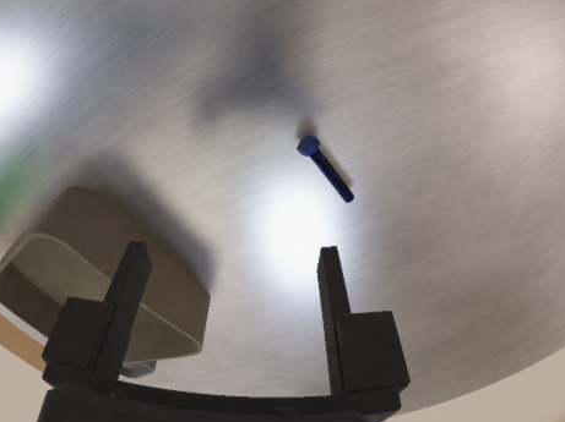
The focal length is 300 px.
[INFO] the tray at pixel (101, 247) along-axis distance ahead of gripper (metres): 0.027
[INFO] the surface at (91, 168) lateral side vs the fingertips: left
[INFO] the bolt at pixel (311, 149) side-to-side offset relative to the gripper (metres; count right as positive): 0.032
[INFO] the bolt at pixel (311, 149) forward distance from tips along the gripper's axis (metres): 0.044
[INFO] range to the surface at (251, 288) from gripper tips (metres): 0.110
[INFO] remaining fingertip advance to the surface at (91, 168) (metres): 0.056
